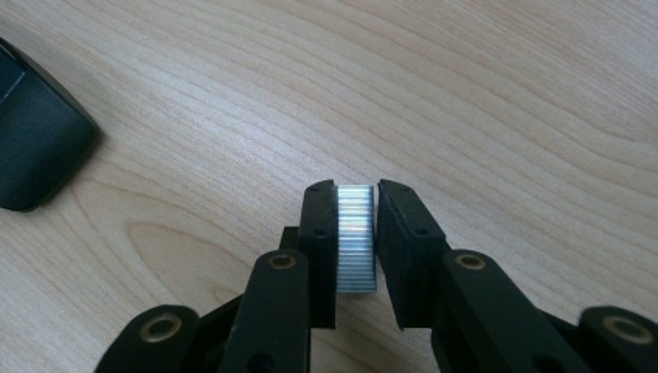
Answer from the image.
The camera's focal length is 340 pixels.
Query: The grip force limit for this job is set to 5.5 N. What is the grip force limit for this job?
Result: 5.5 N
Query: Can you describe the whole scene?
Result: A black two-fingered gripper reaches in from the bottom of the view, with a small ridged silver piece between its fingertips. Below it is a pale surface with a wood-grain pattern. Part of a dark, rounded object shows at the left edge.
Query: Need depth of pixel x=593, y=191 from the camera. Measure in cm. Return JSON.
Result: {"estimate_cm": 12.3}
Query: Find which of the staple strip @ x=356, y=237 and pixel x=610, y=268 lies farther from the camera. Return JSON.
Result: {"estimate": "pixel x=610, y=268"}
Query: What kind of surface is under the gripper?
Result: A light wood-grain surface
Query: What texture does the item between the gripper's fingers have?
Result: It is shiny and silver, with fine parallel ridges running across it.
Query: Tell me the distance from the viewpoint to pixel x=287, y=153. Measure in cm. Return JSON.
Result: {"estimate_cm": 12.7}
